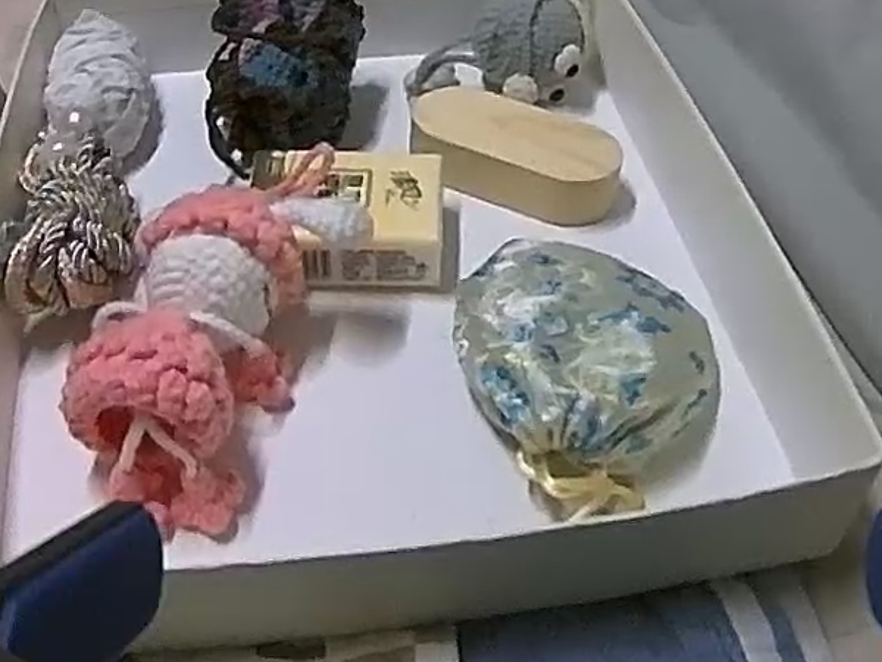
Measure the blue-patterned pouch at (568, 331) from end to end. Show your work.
Real size ~ 9.6 cm
Edges: (507, 243), (665, 473)
Size in the image = sqrt((665 - 507)**2 + (473 - 243)**2) = 279 px
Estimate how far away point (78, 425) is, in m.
0.307
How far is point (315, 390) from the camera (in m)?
0.364
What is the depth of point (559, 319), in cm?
35.1
